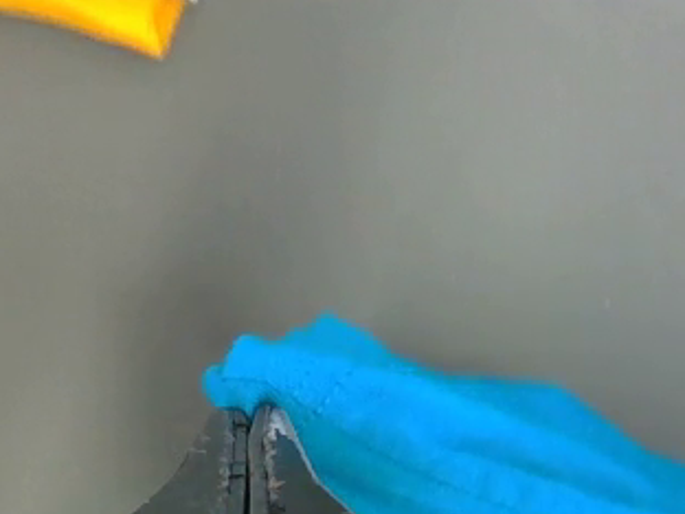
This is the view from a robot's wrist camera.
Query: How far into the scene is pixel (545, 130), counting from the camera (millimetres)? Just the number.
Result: 377
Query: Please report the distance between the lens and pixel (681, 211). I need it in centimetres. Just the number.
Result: 38
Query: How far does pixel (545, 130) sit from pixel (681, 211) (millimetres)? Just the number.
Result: 67
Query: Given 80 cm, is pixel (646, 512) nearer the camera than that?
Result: Yes
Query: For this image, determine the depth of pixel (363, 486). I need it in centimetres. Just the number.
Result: 31
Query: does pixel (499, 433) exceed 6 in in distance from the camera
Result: Yes
